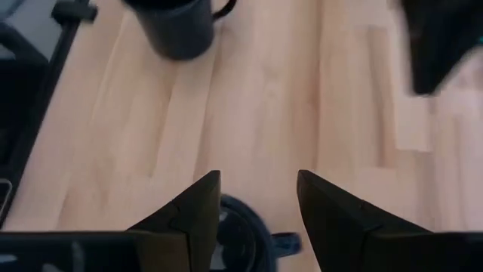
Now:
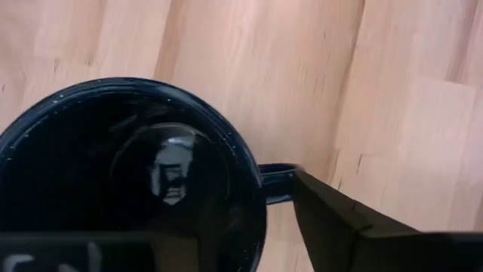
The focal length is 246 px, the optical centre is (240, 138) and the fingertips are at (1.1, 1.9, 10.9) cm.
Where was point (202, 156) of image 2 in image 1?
[230, 230]
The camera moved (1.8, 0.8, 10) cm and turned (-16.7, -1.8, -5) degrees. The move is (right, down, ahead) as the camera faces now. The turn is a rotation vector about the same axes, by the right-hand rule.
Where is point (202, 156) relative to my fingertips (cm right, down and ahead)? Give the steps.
Match in image 1: (230, 230)
Lens distortion: small
With the camera's turn undone = (230, 230) rotated by (16.7, 1.8, 5) degrees = (234, 154)
Shift in x = 234 − 202 = 32 px
Pixels from centre = 234 − 240 = -6 px
Depth = (focal length × move right − pixels from centre × move ahead) / shift = (246 × 1.8 − (-6) × 10) / 32 = (442.8 − (-60)) / 32 = 502.8 / 32 = 15.7 cm
Right of the camera = (x − centre x) × depth / focal length = (202 − 240) × 15.7 / 246 = -2.4 cm
Down from the camera = (y − centre y) × depth / focal length = (156 − 138) × 15.7 / 246 = 1.1 cm
From the fingertips = (right, down, depth) − fingertips = (-2.4, 1.1, 15.7) − (1.1, 1.9, 10.9) = (-3.5, -0.8, 4.8) cm
Between the fingers? no
